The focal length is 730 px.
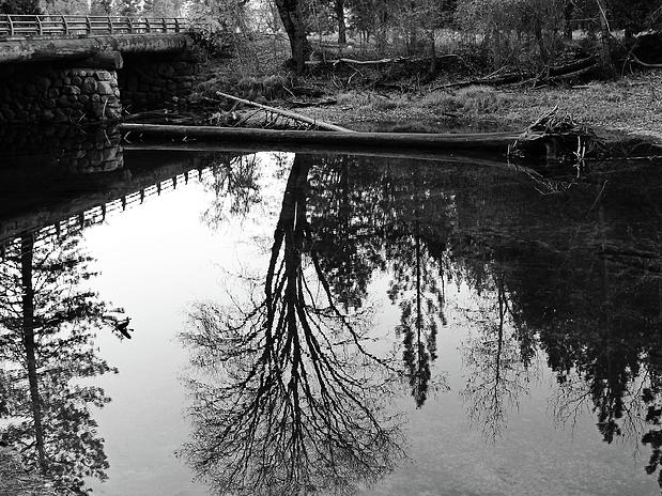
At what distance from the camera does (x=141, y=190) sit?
1720 centimetres

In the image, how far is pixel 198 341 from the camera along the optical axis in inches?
331

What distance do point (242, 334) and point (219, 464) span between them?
2836 millimetres

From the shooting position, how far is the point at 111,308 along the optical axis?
959 cm

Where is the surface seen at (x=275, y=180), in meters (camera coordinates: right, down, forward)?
(-1.37, -1.68, 18.00)

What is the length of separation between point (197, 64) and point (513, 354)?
3121 centimetres

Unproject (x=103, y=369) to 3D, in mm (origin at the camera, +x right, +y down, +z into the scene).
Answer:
(-2386, 1270, 7700)

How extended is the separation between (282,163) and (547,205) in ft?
29.3

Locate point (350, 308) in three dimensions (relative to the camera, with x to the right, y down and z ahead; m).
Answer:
(0.24, 0.76, 9.25)

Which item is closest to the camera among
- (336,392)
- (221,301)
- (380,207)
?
(336,392)

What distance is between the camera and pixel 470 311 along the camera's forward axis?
8830 mm

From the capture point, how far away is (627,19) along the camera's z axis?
29056 millimetres

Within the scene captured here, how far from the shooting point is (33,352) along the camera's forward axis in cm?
808

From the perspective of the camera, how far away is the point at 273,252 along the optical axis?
11.8m

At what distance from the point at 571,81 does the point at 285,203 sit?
1702 cm

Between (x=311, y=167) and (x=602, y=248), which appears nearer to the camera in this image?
(x=602, y=248)

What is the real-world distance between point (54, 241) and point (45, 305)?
3.32 m

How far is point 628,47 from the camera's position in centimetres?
2903

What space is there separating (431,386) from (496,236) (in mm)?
5038

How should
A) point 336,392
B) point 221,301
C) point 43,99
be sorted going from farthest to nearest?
point 43,99
point 221,301
point 336,392

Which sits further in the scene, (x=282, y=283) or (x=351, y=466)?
(x=282, y=283)

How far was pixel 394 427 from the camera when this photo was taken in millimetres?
6387

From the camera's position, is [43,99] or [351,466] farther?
[43,99]
